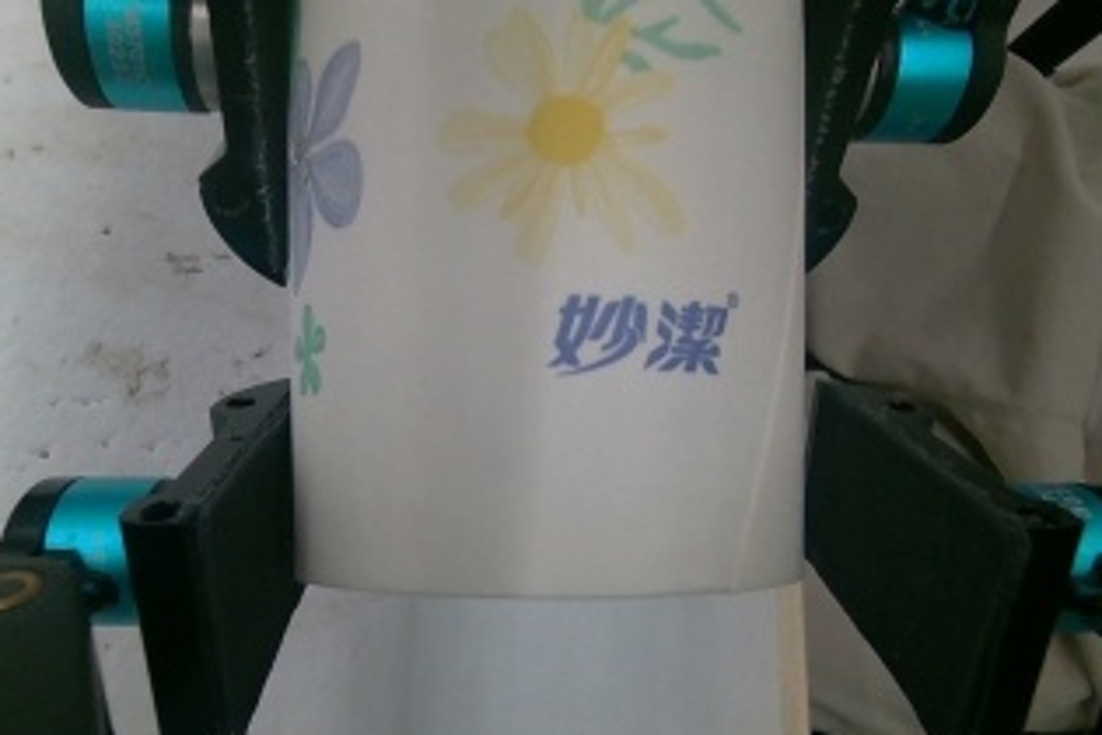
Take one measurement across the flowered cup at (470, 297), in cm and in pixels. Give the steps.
True size ≈ 5.2 cm
Edge pixels: (292, 297), (799, 297)
Size in the image = 799 - 292 = 507 px
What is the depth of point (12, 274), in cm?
19.0
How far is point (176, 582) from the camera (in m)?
0.07
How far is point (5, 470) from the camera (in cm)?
18.6
